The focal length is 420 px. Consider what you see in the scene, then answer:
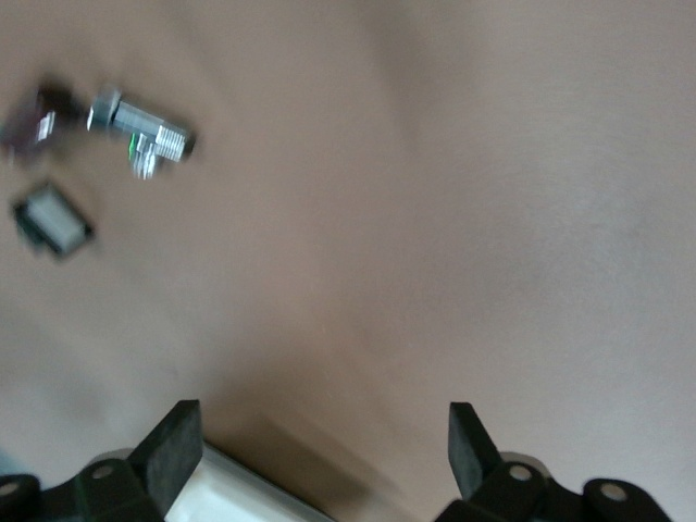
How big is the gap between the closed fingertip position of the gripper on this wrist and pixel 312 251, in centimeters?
15.4

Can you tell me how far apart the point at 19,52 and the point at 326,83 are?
0.200 meters

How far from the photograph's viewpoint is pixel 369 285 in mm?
304

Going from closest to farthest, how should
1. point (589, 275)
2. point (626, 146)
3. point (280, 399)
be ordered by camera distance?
point (626, 146) → point (589, 275) → point (280, 399)

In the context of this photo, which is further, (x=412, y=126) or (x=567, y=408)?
(x=567, y=408)

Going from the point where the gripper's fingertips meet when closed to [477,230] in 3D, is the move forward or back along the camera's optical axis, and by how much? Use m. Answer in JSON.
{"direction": "forward", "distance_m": 0.093}

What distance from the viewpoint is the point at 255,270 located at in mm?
323

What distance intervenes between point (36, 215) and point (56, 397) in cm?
34.1

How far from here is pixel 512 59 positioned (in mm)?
201

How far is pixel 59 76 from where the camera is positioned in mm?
265

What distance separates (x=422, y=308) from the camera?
30.5cm

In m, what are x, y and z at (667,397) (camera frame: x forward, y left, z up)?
(0.299, -0.226, -0.094)

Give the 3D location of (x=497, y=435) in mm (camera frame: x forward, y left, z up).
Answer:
(369, -129, -150)

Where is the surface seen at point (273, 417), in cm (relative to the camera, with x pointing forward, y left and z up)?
(44.1, 8.2, -15.9)

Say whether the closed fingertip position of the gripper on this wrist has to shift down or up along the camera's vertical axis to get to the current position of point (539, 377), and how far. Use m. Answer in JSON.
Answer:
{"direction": "down", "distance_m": 0.023}

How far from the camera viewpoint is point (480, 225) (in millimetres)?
256

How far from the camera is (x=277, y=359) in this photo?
0.382 metres

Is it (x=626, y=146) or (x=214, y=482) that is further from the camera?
(x=214, y=482)

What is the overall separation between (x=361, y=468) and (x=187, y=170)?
356mm

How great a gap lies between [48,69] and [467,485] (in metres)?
0.326

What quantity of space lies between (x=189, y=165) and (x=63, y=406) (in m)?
0.458

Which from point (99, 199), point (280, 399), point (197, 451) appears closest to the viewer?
point (197, 451)

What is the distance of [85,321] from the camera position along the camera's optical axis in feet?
1.382

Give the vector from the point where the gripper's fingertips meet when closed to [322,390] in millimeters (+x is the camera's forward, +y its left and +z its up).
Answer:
(229, 17, -55)

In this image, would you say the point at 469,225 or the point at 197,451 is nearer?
the point at 197,451

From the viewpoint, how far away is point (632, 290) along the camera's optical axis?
10.11 inches

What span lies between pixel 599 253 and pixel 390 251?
12.6 cm
